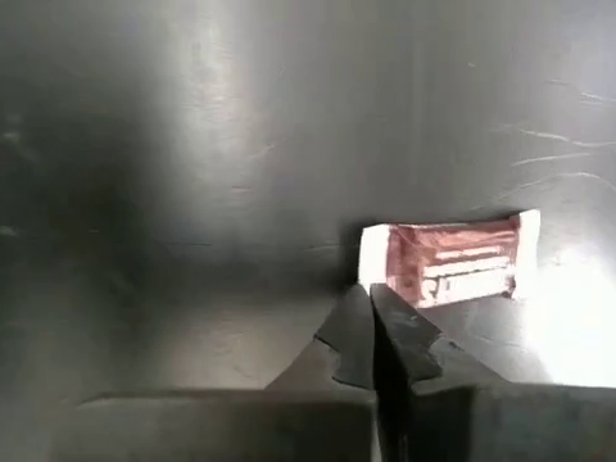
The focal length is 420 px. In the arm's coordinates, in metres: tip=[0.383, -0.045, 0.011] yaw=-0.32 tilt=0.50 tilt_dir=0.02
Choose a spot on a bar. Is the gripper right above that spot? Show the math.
Bar: pixel (372, 262)
Spot straight below the gripper: (336, 288)
Error right in the picture: about 0.005 m
Error up in the picture: about 0.009 m
Picture right, in the arm's axes = (cos(yaw), sin(yaw)) = (cos(-0.32), sin(-0.32)) = (0.949, -0.315)
Picture up, in the arm's axes = (-sin(yaw), cos(yaw)) = (0.315, 0.949)
Move = error right * picture right + error up * picture up = 0.005 * (0.949, -0.315) + 0.009 * (0.315, 0.949) = (0.008, 0.007) m
New position = tip + move = (0.383, -0.045) + (0.008, 0.007) = (0.391, -0.038) m
Length of the move = sqrt(0.008^2 + 0.007^2) = 0.011 m
Lined up (within 0.02 m)? 0.011 < 0.02, so yes
